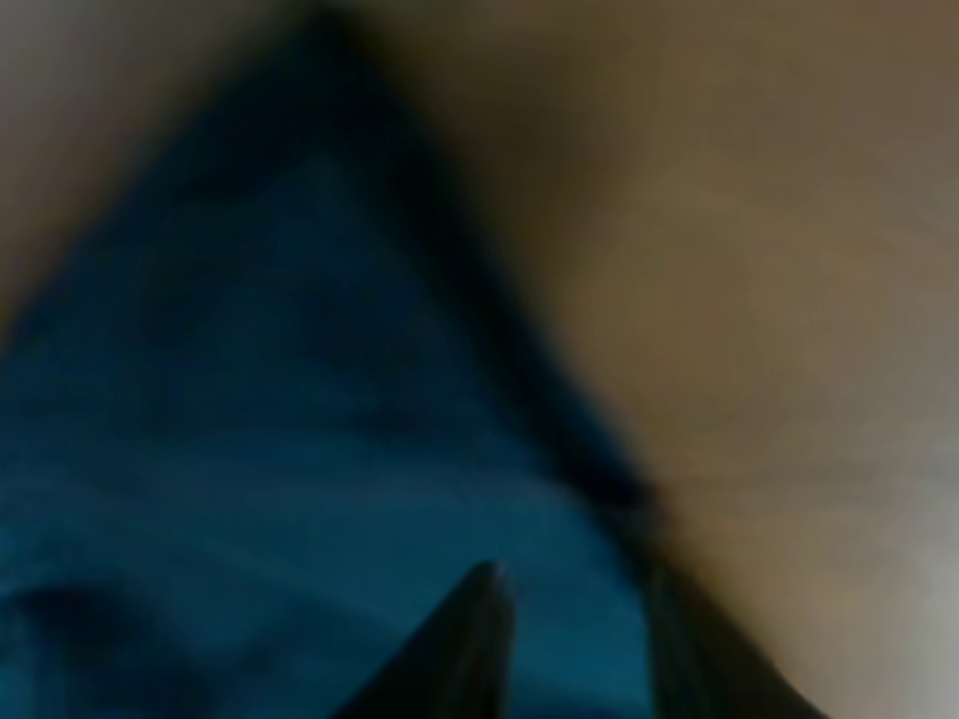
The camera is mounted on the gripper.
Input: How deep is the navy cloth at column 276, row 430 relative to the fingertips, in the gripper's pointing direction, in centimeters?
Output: Roughly 14.3 cm.
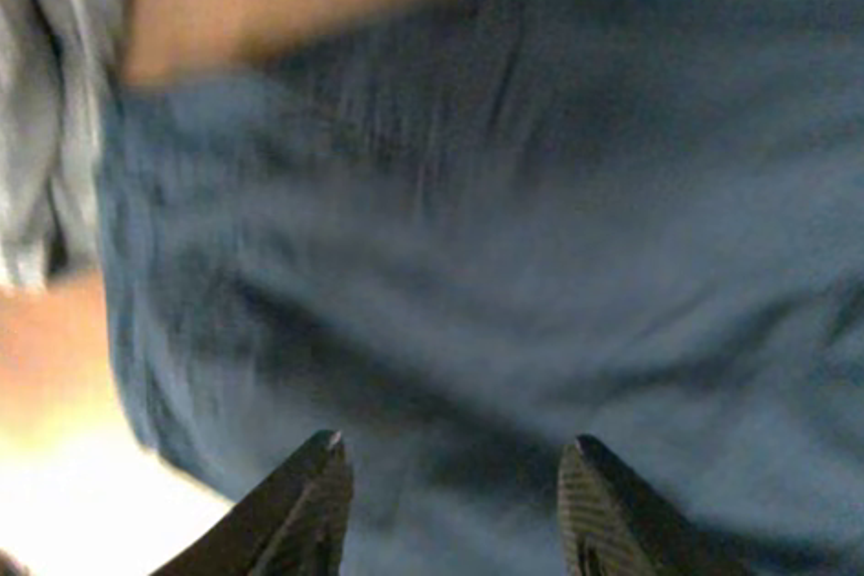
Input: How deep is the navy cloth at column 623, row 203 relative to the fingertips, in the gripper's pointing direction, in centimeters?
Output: Roughly 13.2 cm.
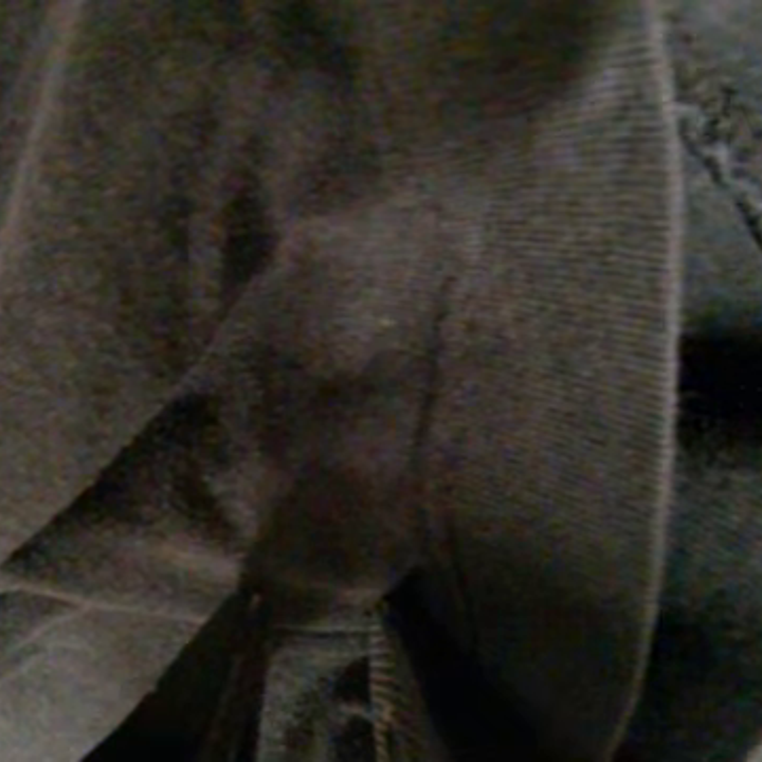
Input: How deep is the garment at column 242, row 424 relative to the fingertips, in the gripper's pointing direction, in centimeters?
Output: Roughly 1.6 cm.
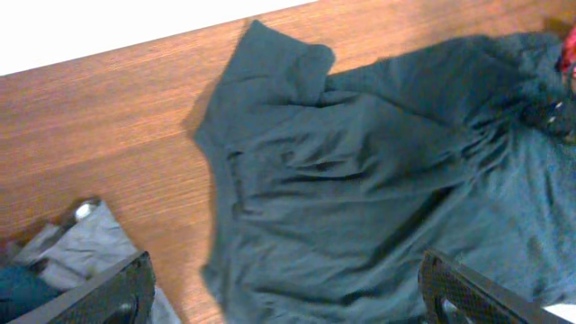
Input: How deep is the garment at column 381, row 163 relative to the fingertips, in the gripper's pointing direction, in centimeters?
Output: Roughly 32.6 cm.
